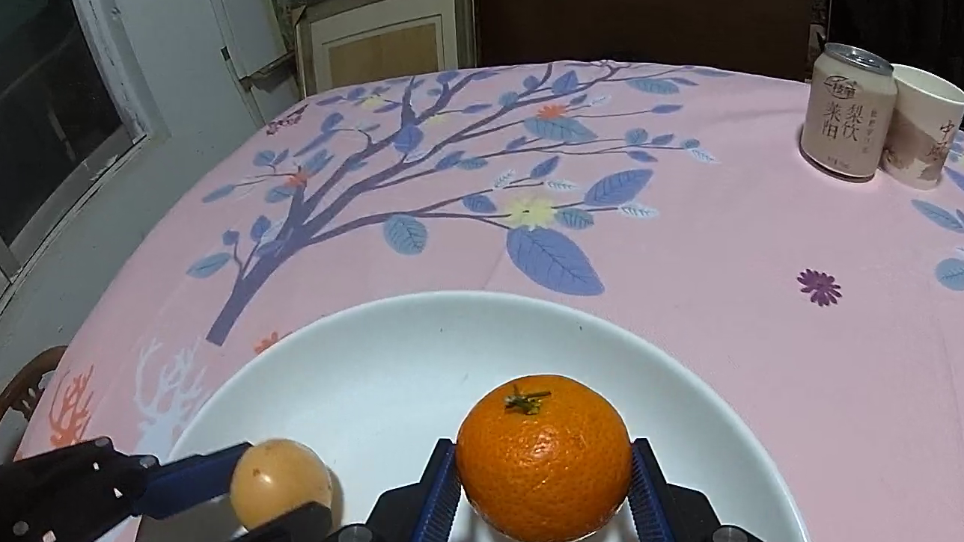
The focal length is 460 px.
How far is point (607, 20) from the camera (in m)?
0.923
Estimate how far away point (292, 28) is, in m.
1.086
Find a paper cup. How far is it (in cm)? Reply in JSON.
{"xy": [914, 119], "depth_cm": 22.2}
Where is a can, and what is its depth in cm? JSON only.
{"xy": [851, 99], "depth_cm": 22.6}
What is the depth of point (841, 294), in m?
0.208
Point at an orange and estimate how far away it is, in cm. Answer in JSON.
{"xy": [543, 457], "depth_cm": 9.9}
